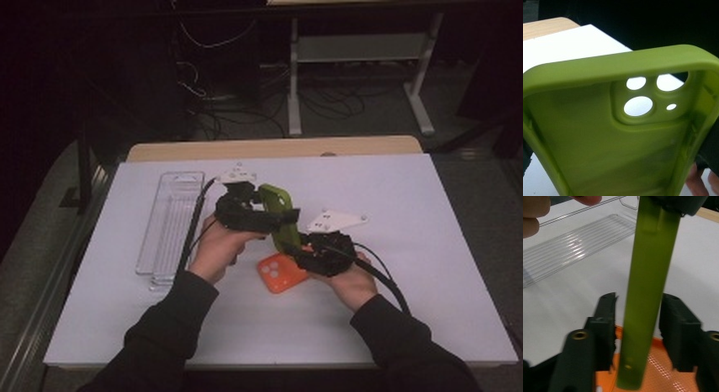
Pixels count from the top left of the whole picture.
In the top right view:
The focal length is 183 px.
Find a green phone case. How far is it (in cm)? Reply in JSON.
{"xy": [616, 133], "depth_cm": 8.4}
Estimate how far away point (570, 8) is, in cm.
144.8
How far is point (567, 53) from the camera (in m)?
0.383
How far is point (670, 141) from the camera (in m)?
0.091
